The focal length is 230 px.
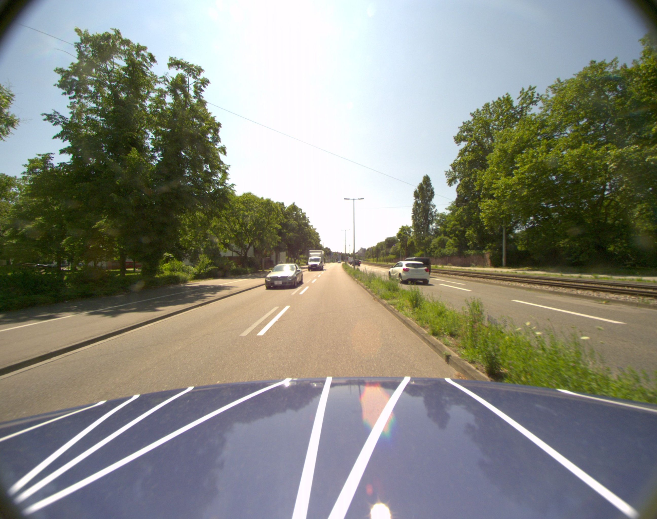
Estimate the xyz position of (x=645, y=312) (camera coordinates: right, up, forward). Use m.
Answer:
(10.18, -1.61, 7.43)

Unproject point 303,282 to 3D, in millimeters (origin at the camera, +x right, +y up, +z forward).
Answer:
(-1921, -1482, 16539)

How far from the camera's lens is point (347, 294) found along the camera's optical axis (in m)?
10.9

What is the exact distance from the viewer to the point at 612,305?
8347mm

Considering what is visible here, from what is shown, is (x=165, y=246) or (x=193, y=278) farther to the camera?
(x=193, y=278)

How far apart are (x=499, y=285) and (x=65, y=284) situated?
2089 centimetres

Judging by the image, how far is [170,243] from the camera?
13.3 m

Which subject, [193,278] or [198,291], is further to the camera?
[193,278]

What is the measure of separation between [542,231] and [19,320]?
126ft

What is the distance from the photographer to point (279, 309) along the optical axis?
8020mm

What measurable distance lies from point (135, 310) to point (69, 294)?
3.46 meters

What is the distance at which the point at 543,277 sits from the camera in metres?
18.5

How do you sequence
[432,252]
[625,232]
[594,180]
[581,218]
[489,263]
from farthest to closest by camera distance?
[432,252]
[489,263]
[581,218]
[625,232]
[594,180]

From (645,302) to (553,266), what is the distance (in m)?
26.1

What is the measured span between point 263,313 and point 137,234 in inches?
427

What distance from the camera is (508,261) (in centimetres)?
3216

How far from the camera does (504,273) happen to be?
22623 millimetres

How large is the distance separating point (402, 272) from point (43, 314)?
15.1 m

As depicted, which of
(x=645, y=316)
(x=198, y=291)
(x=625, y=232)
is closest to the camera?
(x=645, y=316)

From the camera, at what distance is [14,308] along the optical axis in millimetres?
6952

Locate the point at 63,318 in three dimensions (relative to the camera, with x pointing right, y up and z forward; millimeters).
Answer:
(-7686, -1631, 6666)

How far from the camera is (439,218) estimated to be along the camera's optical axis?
58.8 meters

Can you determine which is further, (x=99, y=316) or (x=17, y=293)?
(x=17, y=293)
